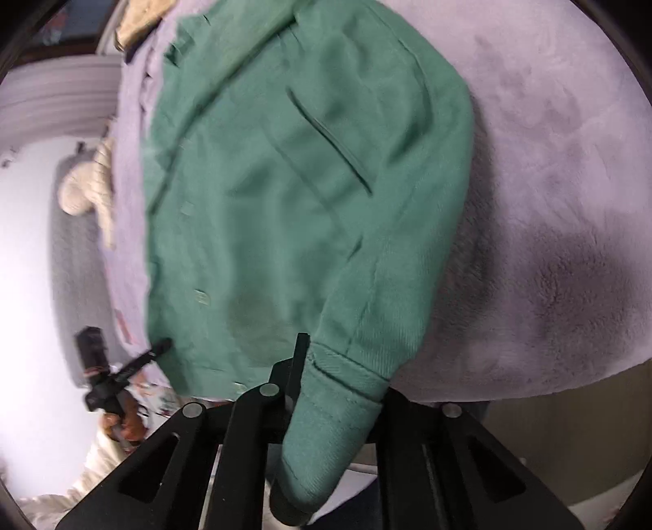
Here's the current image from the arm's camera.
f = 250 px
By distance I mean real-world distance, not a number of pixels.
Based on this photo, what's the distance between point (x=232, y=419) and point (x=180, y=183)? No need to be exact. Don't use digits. Three hundred six millimetres.
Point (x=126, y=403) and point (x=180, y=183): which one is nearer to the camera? Point (x=180, y=183).
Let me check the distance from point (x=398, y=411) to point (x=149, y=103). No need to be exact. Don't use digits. Seven hundred thirty-seven millimetres.
